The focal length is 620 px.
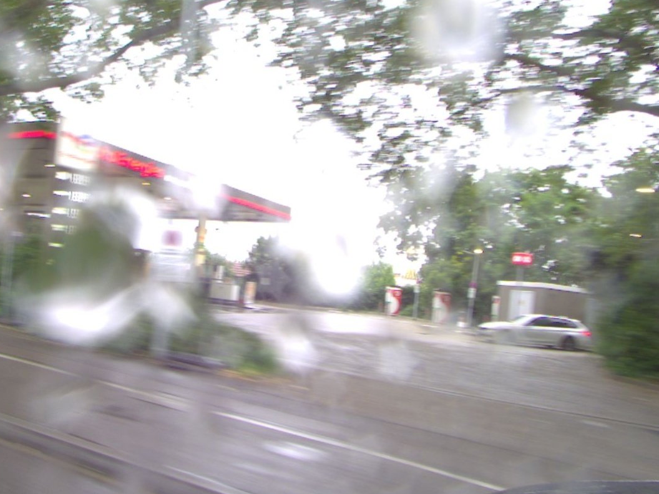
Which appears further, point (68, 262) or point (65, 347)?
point (68, 262)

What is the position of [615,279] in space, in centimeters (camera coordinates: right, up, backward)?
(936, -109, -2186)

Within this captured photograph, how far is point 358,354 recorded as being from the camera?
16340mm

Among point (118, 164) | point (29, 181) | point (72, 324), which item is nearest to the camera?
point (72, 324)

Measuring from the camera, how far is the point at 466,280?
43.9 m

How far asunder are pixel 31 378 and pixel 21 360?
1.34 m

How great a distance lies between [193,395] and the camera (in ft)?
24.3

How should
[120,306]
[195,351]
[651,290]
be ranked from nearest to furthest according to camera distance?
[195,351] → [120,306] → [651,290]

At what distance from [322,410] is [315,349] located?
879 cm

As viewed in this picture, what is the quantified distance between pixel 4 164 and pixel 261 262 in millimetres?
24080

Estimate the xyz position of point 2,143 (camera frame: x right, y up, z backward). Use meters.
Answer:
(-11.38, 3.50, -20.43)

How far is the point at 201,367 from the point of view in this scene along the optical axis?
29.6 feet

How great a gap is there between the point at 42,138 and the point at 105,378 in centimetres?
1442

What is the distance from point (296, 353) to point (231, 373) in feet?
18.0

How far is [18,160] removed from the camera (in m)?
23.1

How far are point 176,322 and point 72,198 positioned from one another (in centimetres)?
366

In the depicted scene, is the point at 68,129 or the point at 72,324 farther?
the point at 68,129

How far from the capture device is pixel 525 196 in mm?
39412

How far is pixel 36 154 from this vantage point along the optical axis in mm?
21711

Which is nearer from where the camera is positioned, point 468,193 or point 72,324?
point 72,324

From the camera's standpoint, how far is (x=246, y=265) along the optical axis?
47.3 metres

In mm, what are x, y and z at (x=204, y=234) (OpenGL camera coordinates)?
(-6901, 696, -33450)

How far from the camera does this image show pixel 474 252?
141 ft
